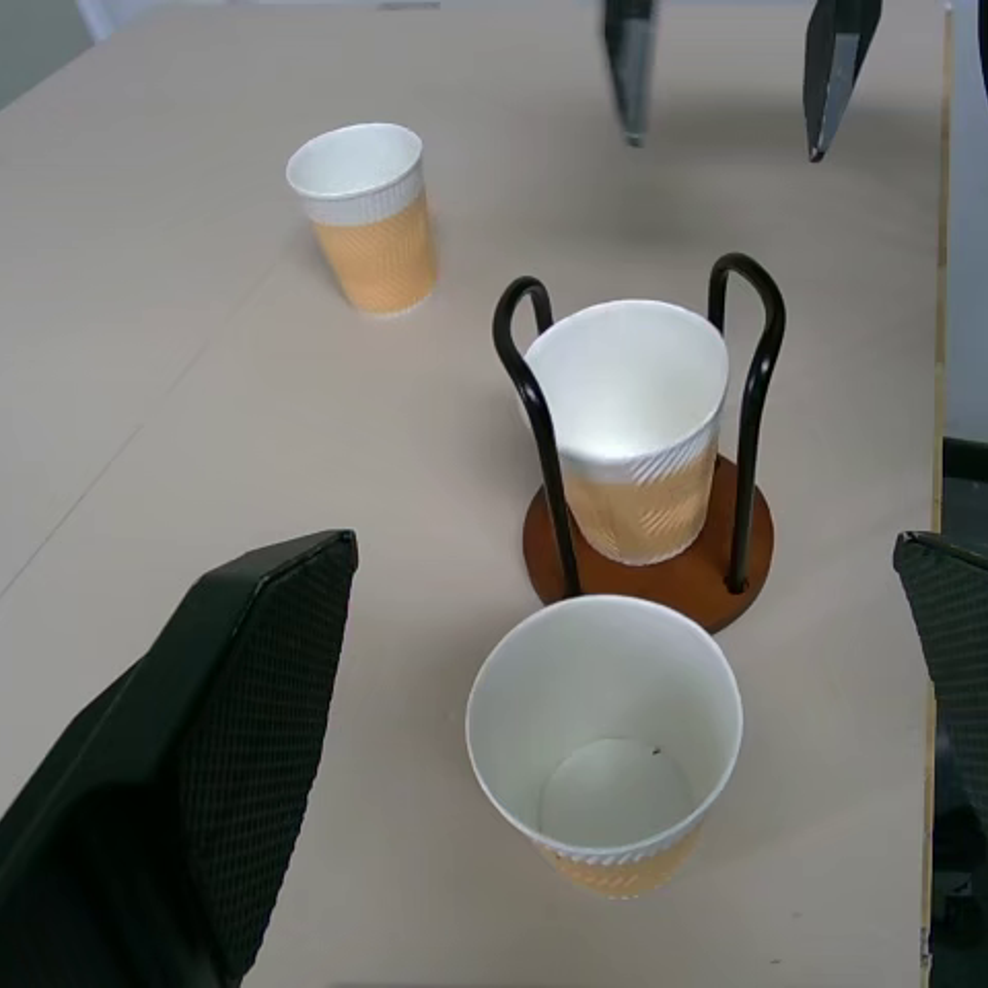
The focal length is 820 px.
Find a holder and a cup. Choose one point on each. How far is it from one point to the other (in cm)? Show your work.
Holder: pixel (715, 577), depth: about 32.7 cm
Cup: pixel (371, 206), depth: about 40.7 cm
Difference in the image plane: about 23.7 cm
Depth difference = 40.7 - 32.7 = 8.0 cm
Straight-line distance = sqrt(difference in the image plane^2 + depth difference^2) = sqrt(23.7^2 + 8.0^2) = 25.0 cm
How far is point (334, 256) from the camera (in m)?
0.438
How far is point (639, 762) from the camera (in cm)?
29.4
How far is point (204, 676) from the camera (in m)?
0.065
